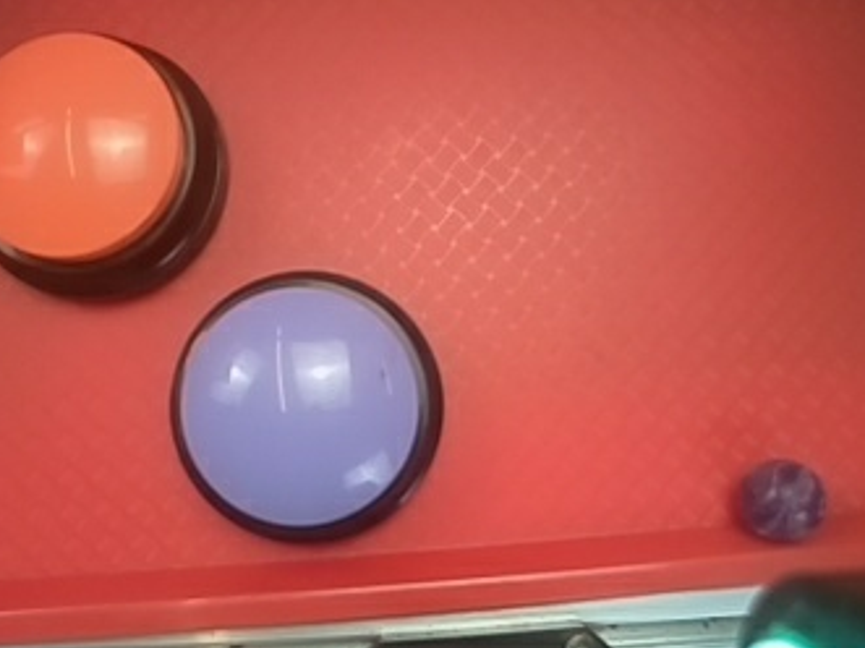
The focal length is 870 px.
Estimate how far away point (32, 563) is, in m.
0.283
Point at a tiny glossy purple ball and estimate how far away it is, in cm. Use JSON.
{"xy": [780, 500], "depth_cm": 26.7}
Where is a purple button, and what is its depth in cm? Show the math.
Pixel: (301, 406)
Endpoints: (173, 407), (440, 407)
Apparent span = 440 − 173 = 267 px
Real span ≈ 8.1 cm
Depth = focal length × real span / apparent span = 870 × 8.1 / 267 = 26.4 cm
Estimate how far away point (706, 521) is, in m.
0.291
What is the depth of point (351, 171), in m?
0.293
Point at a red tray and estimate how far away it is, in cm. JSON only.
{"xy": [670, 158], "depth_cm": 29.7}
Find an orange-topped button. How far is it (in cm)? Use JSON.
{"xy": [71, 152], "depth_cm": 25.7}
